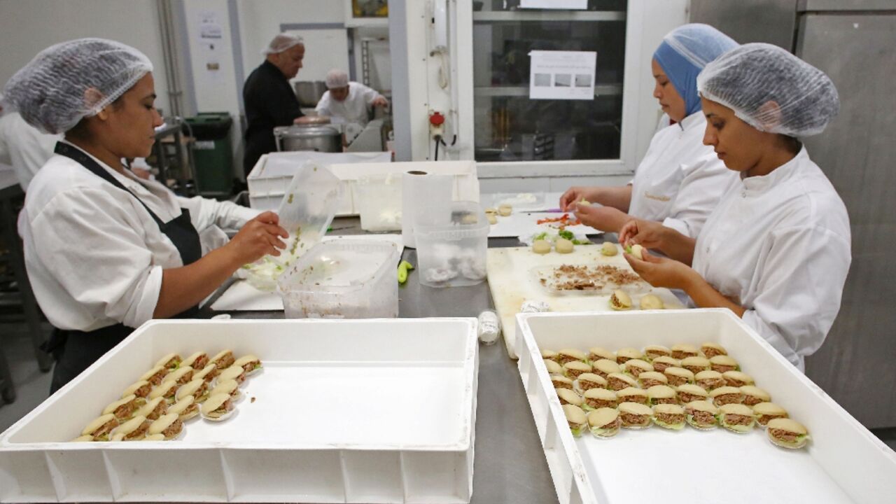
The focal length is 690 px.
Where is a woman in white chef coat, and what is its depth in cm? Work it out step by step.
Pixel: (761, 206)
Endpoints: (761, 334), (764, 44)
Size in pixels = sqrt((764 - 761)^2 + (334 - 44)^2) = 290 px
Real size ≈ 70.6 cm
Depth = focal length * real size / size in pixels = 690 * 70.6 / 290 = 168.0 cm
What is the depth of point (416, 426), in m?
1.36
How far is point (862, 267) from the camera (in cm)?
260.2
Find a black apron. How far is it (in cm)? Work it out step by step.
Pixel: (111, 335)
Endpoints: (52, 393), (145, 204)
Size in pixels = sqrt((145 - 52)^2 + (393 - 204)^2) = 211 px
Real size ≈ 54.8 cm
Depth = focal length * real size / size in pixels = 690 * 54.8 / 211 = 179.2 cm
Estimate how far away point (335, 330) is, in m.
1.57
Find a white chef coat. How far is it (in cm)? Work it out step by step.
Pixel: (105, 243)
Endpoints: (26, 261), (257, 211)
Size in pixels = sqrt((257 - 26)^2 + (261 - 211)^2) = 236 px
Real size ≈ 58.4 cm
Depth = focal length * real size / size in pixels = 690 * 58.4 / 236 = 170.7 cm
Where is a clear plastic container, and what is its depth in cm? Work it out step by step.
Pixel: (342, 281)
Endpoints: (277, 292), (394, 274)
Size in pixels = sqrt((394 - 277)^2 + (292 - 274)^2) = 118 px
Real size ≈ 30.3 cm
Depth = focal length * real size / size in pixels = 690 * 30.3 / 118 = 177.2 cm
